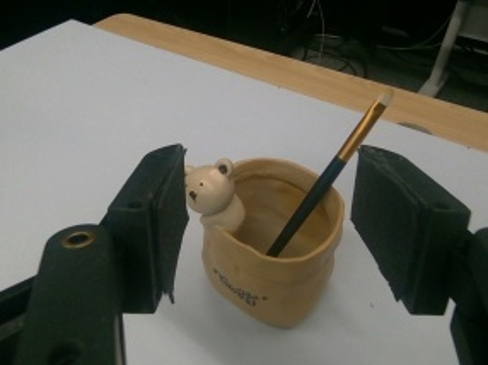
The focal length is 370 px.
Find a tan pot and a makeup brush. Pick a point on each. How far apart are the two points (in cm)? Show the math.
Tan pot: at (272, 285), depth: about 19.2 cm
Makeup brush: at (323, 183), depth: about 20.5 cm
Difference across the image: about 6.0 cm
Depth difference = 20.5 - 19.2 = 1.3 cm
Distance = sqrt(difference across the image^2 + depth difference^2) = sqrt(6.0^2 + 1.3^2) = 6.1 cm
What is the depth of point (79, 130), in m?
0.390
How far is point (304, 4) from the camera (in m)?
1.829
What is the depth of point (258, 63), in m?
0.508
